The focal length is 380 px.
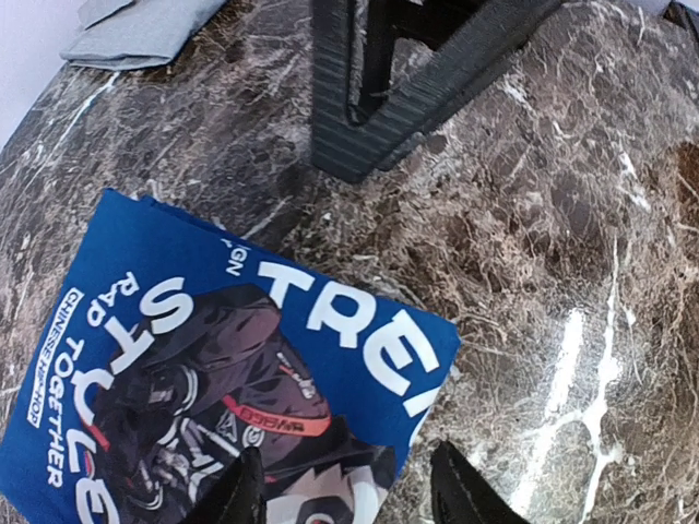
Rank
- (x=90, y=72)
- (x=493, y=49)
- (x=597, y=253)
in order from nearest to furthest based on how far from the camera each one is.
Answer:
(x=493, y=49) → (x=597, y=253) → (x=90, y=72)

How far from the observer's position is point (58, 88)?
0.32m

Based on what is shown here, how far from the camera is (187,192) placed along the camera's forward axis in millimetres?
228

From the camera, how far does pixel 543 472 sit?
0.14m

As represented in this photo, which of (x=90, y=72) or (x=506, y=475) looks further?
(x=90, y=72)

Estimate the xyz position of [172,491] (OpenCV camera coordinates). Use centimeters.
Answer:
(-7.9, 10.7, 14.1)

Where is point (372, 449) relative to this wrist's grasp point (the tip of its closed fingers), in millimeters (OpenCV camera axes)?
(11, 20, 45)

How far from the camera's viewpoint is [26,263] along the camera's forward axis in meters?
0.23

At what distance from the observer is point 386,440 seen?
13.9cm

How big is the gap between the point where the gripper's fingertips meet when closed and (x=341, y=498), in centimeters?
5.5

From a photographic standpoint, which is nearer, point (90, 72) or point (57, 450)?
point (57, 450)

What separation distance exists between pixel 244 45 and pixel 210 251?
20.1cm

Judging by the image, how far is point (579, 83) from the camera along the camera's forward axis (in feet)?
0.71

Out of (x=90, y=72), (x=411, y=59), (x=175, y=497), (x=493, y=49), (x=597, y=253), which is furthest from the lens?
(x=90, y=72)

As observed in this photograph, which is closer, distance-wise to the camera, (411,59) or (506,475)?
(506,475)

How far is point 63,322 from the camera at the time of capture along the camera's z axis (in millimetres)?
175

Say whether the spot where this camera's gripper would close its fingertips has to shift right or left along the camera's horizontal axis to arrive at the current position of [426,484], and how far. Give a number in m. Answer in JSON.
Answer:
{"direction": "right", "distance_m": 0.019}

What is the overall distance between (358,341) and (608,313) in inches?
5.39

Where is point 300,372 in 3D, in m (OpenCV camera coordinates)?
(-0.017, 0.047, 0.157)

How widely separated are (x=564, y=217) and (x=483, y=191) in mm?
50

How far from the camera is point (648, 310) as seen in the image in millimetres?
161

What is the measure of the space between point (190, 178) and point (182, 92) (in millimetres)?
94

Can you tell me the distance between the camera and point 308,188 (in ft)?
0.70

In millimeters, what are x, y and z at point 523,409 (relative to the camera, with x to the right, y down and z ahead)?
(89, 71, 158)

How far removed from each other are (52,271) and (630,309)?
38.4cm

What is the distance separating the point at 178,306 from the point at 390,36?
0.16m

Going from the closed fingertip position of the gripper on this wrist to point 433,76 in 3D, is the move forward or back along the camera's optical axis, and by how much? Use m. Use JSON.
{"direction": "back", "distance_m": 0.017}
